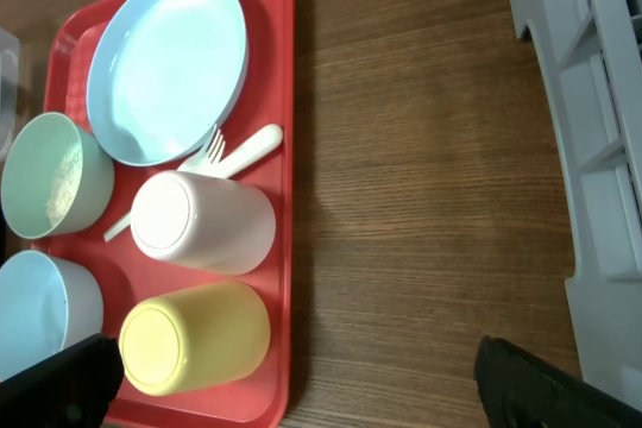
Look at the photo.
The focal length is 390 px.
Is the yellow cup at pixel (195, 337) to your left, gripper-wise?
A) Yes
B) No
A
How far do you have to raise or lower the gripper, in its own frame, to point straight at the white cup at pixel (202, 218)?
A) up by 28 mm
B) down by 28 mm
B
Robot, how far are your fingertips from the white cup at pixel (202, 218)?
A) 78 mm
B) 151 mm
B
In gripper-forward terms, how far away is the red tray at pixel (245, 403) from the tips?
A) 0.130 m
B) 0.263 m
A
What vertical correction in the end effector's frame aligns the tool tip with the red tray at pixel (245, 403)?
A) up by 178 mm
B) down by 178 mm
B
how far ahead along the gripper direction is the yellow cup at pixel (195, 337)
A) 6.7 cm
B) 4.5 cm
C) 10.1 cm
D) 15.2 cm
C
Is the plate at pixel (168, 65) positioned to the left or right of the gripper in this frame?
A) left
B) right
A
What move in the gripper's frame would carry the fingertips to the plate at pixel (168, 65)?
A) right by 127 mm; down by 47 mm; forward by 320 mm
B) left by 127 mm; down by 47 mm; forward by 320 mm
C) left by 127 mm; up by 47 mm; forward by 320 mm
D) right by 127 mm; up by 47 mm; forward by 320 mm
C
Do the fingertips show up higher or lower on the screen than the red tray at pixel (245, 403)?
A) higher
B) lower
A
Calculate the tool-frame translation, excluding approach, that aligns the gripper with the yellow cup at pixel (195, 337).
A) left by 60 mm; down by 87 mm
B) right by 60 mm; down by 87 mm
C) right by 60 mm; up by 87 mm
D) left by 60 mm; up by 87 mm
A
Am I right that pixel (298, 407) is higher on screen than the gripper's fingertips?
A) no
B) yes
A
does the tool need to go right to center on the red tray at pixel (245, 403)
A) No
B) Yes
A
